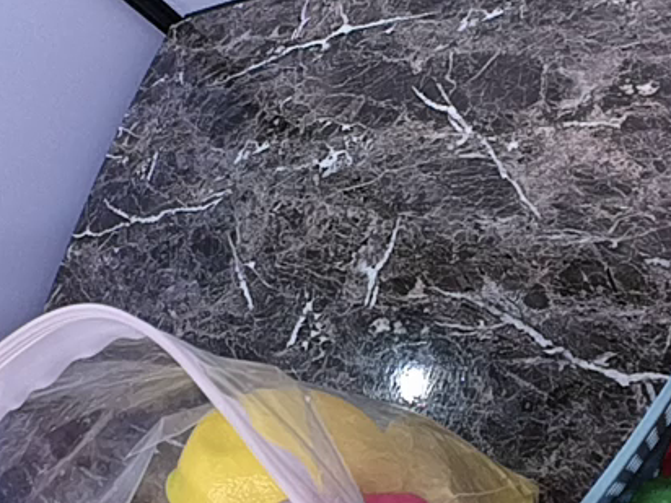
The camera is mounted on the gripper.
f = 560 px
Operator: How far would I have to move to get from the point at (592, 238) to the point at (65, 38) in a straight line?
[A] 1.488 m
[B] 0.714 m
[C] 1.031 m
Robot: B
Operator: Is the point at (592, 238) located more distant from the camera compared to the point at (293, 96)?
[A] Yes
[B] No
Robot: B
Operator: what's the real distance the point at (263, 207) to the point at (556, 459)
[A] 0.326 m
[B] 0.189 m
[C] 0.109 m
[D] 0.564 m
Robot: A
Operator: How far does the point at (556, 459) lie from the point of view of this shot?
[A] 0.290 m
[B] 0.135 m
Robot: A
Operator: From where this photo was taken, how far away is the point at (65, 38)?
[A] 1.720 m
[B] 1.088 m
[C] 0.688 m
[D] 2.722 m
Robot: C
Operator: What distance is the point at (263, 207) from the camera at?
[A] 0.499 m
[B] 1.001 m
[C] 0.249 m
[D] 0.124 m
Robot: A
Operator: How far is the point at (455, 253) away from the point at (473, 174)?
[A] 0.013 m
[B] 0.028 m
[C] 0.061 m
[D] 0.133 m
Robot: C
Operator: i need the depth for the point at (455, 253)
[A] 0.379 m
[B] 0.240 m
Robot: A
